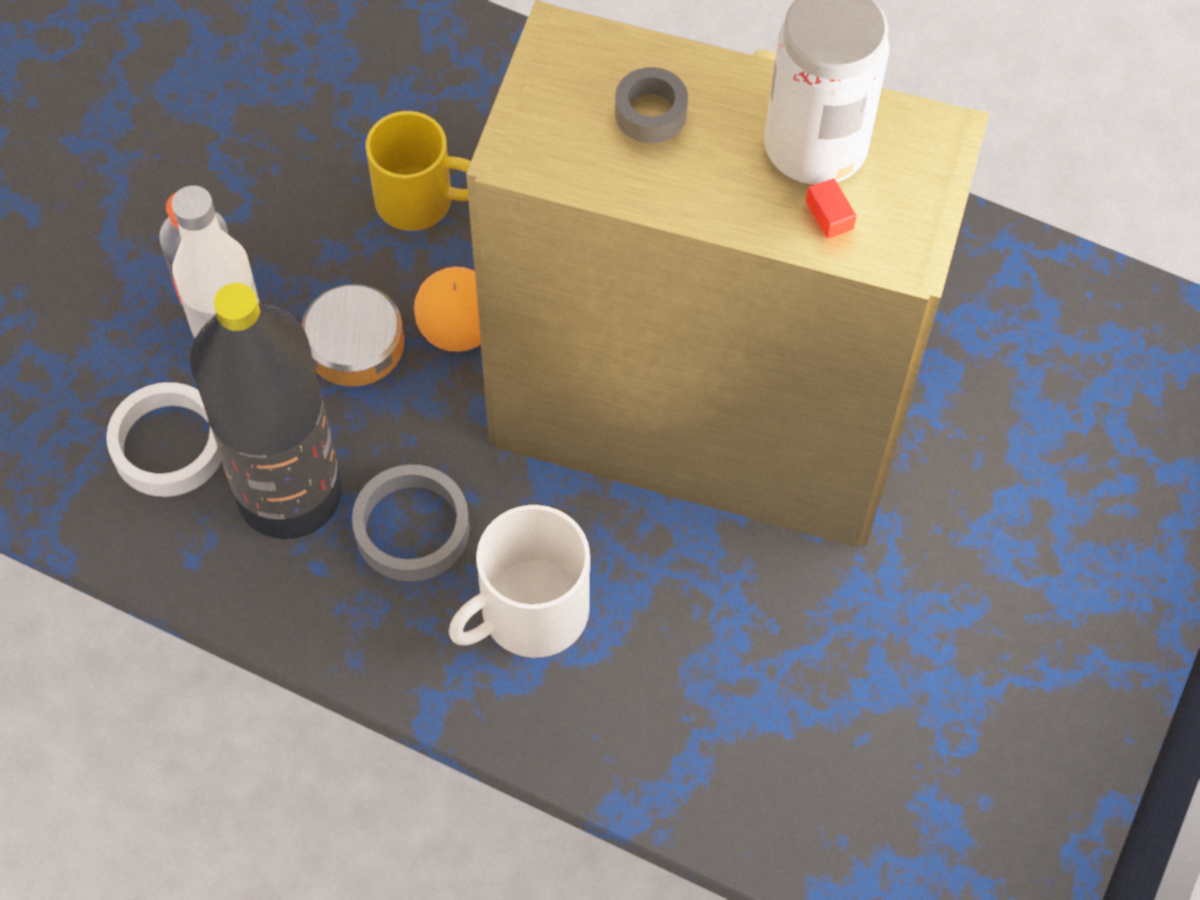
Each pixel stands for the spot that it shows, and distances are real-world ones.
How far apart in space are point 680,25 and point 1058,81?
0.53 meters

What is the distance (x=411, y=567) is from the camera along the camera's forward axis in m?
1.72

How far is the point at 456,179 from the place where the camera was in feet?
6.29

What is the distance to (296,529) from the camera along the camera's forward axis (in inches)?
68.68

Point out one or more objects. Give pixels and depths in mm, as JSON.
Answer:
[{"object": "jar", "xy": [825, 88], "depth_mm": 1337}]

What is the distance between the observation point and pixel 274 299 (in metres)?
1.86

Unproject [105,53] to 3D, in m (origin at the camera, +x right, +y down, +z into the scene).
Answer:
(-0.456, -0.365, 1.975)

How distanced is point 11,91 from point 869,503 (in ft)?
2.88

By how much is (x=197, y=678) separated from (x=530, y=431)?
3.118 feet

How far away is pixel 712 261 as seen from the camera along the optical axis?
143.8cm

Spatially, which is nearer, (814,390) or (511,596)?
(814,390)

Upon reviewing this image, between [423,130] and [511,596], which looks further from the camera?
[423,130]

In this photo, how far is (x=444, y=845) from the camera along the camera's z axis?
2.46 m

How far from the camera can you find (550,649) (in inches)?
67.08

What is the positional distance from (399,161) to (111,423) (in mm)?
351

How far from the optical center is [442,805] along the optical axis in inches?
97.80

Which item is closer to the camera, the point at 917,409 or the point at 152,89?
the point at 917,409

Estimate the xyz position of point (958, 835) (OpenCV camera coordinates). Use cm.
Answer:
(27.6, 29.7, 165.2)
